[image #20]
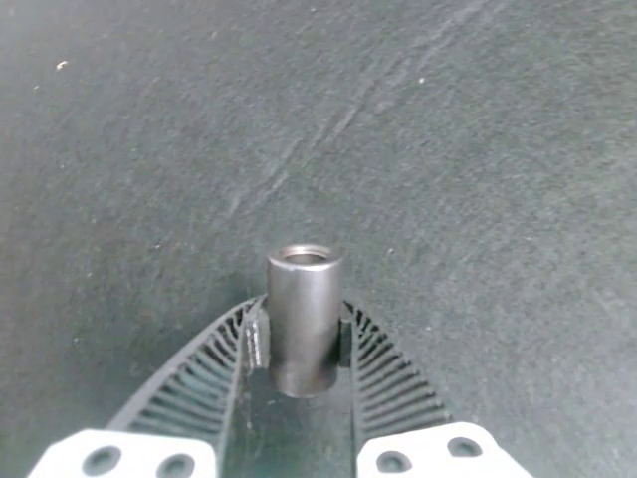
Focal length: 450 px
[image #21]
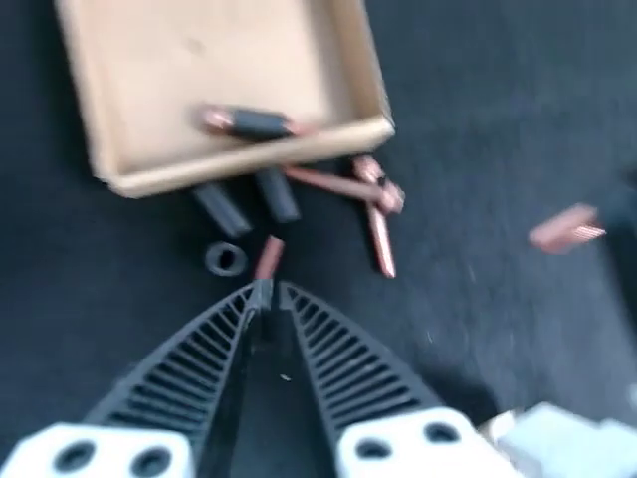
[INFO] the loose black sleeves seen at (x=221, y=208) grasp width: 0.6 inches
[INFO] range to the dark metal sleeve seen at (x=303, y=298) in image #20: 4.6 inches
